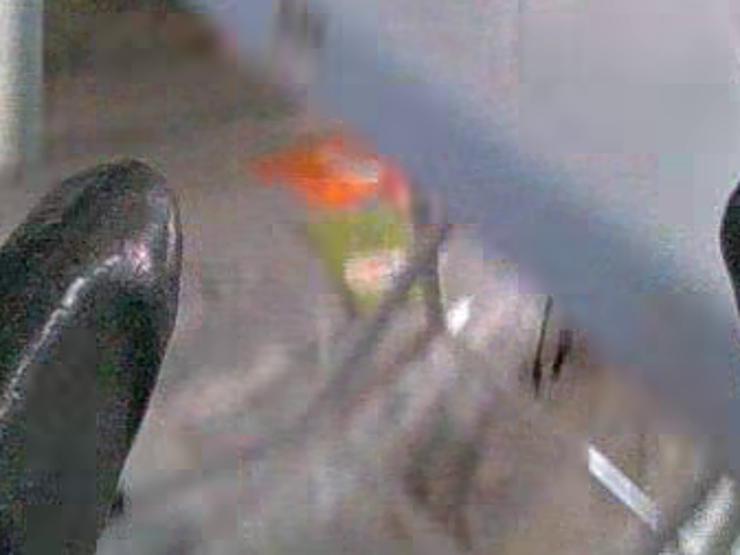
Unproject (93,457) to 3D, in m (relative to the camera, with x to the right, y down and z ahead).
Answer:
(-0.024, 0.015, 0.079)

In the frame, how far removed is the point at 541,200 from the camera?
0.279 m

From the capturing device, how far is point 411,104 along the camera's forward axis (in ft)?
1.018

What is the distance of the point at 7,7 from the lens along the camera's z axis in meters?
1.202

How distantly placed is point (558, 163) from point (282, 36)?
13.6cm

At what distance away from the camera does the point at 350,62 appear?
329 millimetres

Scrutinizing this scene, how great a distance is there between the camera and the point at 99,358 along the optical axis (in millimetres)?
78

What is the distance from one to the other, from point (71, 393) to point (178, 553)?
972mm

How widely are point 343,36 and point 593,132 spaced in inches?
3.93

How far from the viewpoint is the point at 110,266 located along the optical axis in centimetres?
8.0

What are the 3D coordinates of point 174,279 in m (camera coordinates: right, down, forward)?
(-0.022, 0.000, 0.098)

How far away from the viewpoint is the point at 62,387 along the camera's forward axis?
72 mm

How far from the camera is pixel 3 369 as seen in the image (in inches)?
2.59

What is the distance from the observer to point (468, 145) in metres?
0.296

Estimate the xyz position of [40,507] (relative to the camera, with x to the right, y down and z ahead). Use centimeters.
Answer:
(-2.5, 1.7, 7.0)
